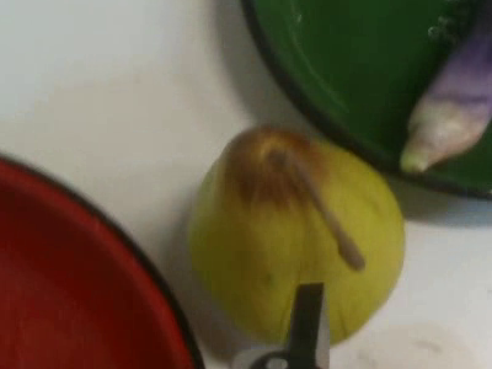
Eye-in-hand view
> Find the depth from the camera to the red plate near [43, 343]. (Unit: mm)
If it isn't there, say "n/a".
276 millimetres
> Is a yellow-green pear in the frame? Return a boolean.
True
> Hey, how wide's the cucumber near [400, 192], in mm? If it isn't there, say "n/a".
n/a
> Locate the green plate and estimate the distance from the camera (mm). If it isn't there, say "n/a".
[325, 25], 340 millimetres
